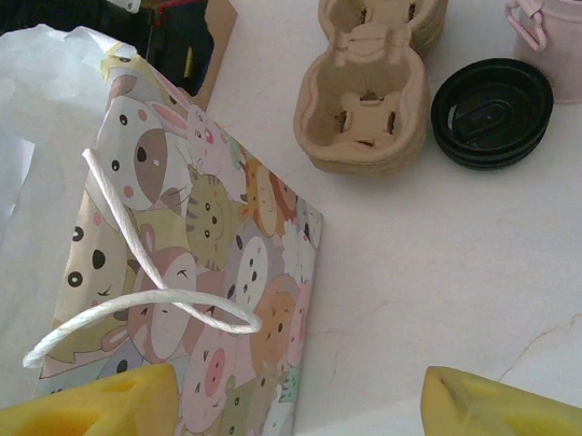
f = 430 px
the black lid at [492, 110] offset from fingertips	16.2 centimetres to the right / 0.7 centimetres up / 29.7 centimetres forward
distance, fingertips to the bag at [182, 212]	13.3 centimetres
